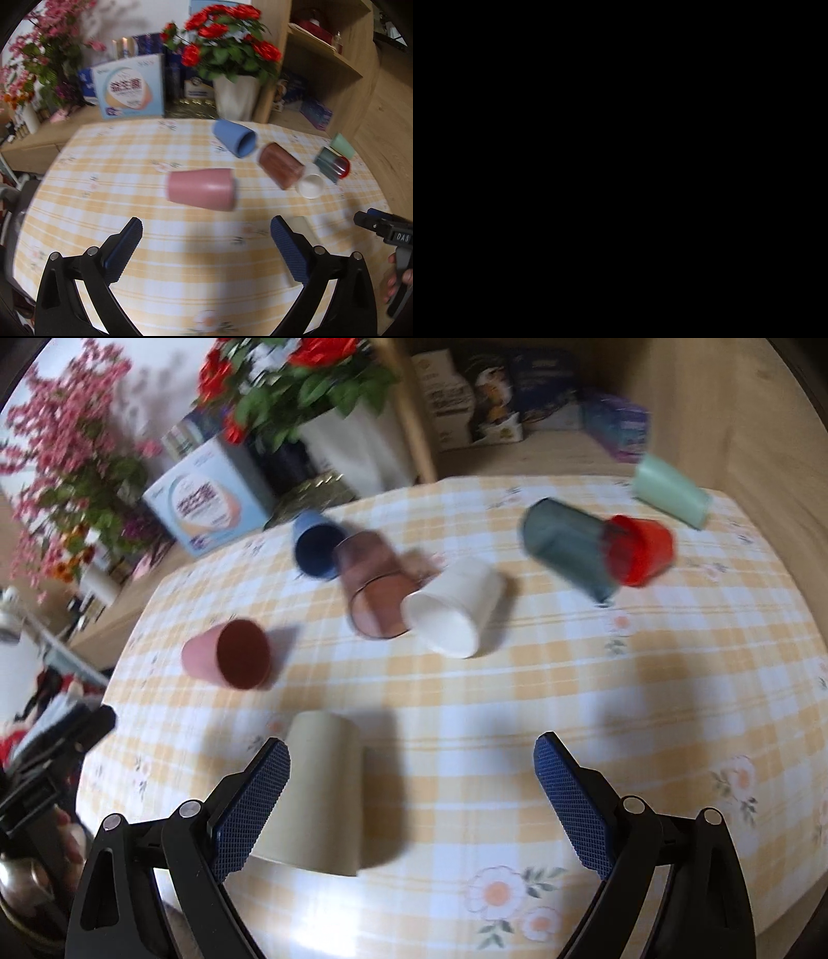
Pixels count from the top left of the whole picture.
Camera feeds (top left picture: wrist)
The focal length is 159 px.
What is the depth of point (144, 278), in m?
0.186
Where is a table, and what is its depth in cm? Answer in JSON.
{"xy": [180, 271], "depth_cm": 20.2}
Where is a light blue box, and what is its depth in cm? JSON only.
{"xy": [132, 88], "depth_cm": 47.7}
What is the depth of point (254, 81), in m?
0.410
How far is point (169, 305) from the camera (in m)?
0.162
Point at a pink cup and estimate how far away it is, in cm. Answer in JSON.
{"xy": [201, 188], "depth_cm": 24.1}
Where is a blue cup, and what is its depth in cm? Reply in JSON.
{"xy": [235, 137], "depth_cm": 34.6}
